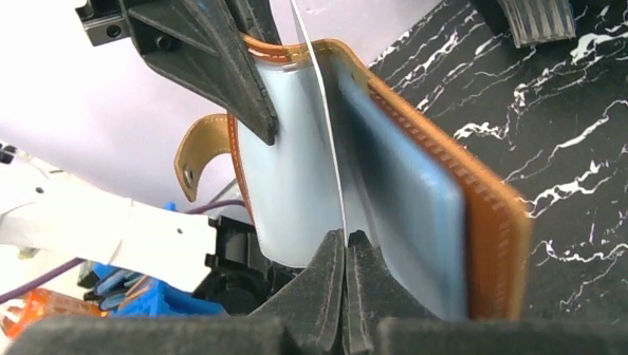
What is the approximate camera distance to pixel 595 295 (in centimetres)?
33.5

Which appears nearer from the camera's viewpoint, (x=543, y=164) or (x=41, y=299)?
(x=543, y=164)

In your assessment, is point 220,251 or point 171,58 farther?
point 220,251

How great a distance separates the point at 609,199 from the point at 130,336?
0.418m

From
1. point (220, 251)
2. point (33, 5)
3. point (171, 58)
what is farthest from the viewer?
point (33, 5)

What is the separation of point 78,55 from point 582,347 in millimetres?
703

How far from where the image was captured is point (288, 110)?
0.529ft

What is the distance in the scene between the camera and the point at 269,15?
0.162 m

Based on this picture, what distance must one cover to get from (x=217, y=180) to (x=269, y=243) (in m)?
0.648

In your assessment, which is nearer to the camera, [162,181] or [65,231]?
[65,231]

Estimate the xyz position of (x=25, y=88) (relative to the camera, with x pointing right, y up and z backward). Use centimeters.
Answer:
(-38.4, 12.0, -64.4)

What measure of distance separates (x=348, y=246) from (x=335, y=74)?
0.054 m

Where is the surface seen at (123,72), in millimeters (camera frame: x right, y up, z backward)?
(-262, 145, -656)

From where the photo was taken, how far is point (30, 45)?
0.608m

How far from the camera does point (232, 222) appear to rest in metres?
0.498

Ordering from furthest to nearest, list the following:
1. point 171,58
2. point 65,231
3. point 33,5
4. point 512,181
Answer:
1. point 33,5
2. point 512,181
3. point 65,231
4. point 171,58

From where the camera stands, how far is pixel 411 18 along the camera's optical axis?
0.685 metres

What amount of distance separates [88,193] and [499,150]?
398 mm

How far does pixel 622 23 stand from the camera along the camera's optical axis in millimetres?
434

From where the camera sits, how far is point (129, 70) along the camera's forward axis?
0.656 meters

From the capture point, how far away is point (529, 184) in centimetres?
42.1

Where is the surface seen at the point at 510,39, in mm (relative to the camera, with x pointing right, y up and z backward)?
(235, 165, -531)
